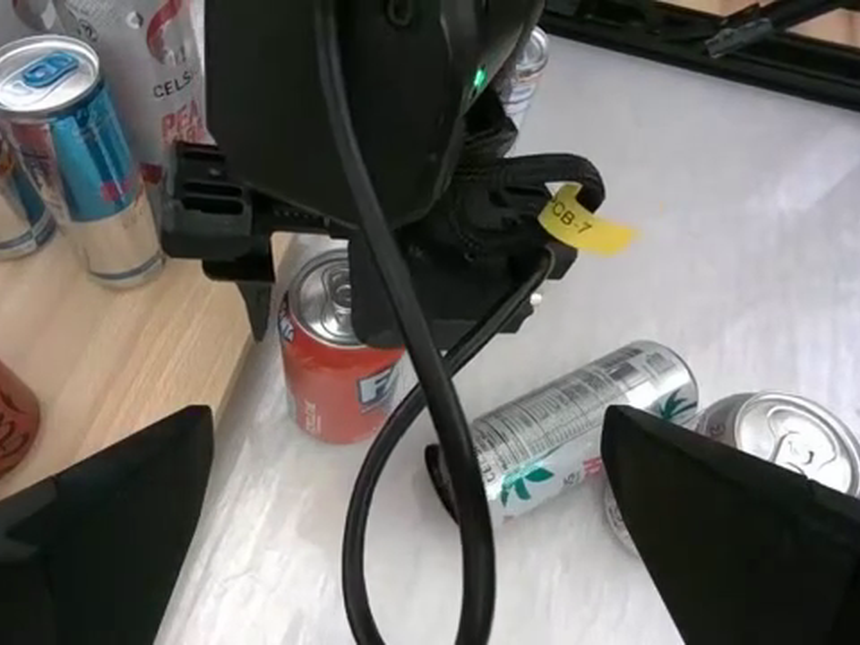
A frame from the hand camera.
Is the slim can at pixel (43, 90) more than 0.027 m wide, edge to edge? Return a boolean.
true

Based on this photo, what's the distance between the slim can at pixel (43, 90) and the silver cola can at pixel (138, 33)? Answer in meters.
Roughly 0.054 m in a straight line.

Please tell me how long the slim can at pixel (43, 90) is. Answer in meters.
Somewhere around 0.134 m.

